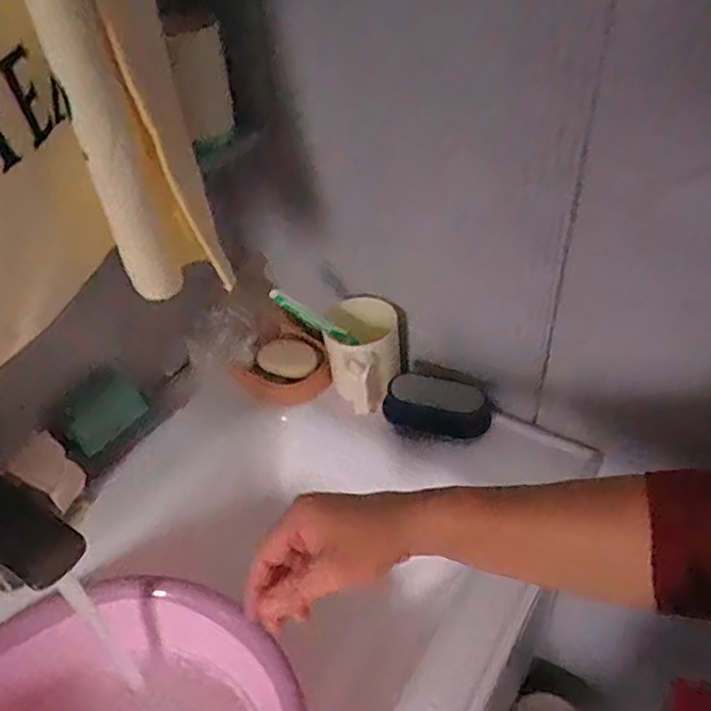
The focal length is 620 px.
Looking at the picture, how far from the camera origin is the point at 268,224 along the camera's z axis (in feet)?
2.40

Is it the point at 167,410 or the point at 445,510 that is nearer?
the point at 445,510

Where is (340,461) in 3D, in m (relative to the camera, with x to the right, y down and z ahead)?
(-0.018, 0.120, 0.703)

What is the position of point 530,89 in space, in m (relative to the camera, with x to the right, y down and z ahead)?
(0.113, -0.172, 0.399)

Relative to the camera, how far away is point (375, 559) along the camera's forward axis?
0.40 metres

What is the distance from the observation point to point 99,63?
15.01 inches

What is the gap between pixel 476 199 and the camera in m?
0.61

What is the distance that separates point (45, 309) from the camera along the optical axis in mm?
433

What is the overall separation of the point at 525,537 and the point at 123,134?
0.38 metres

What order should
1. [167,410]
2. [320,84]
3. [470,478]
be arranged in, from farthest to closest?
[167,410], [470,478], [320,84]

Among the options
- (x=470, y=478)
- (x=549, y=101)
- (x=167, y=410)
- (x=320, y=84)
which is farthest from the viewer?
(x=167, y=410)

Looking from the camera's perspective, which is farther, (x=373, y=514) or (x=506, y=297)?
(x=506, y=297)

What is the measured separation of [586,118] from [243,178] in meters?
0.41

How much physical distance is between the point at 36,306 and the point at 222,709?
0.40 meters

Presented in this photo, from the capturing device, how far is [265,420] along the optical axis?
28.60 inches

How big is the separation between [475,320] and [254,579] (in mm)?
463

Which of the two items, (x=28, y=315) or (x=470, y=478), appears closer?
(x=28, y=315)

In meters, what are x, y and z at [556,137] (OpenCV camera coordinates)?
(0.145, -0.157, 0.445)

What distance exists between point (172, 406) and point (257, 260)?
0.20m

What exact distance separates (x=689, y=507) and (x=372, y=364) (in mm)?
339

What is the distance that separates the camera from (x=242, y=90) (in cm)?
63.1

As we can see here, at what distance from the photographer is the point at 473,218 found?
25.21 inches

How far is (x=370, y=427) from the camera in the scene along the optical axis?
2.199 ft
